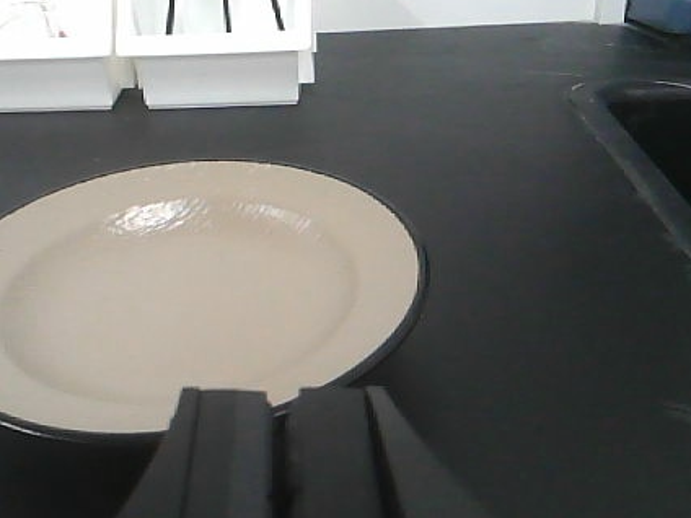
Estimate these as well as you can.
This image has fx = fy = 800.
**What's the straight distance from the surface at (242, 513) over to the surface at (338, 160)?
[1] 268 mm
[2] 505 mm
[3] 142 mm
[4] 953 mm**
2

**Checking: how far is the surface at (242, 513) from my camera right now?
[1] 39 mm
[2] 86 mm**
2

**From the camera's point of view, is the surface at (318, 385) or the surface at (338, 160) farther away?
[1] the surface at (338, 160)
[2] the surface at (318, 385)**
1

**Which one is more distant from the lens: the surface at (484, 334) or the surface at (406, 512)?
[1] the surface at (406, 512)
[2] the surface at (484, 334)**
2

